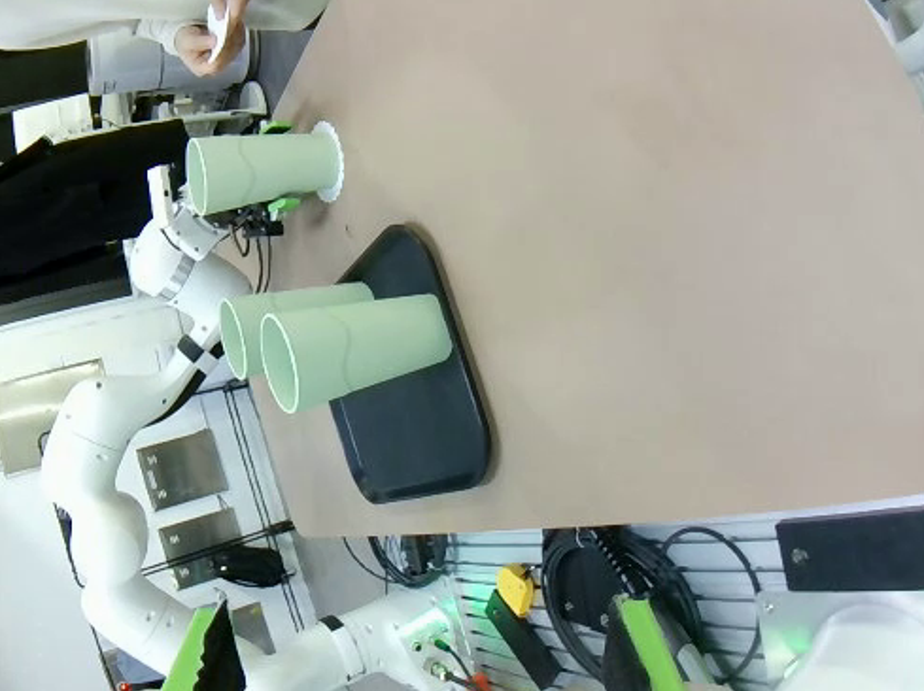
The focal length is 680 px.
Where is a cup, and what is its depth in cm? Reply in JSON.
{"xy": [322, 353], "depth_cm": 54.6}
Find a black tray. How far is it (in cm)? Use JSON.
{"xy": [414, 431], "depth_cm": 73.2}
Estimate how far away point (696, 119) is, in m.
0.336
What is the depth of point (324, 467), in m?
1.022
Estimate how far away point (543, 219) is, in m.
0.475
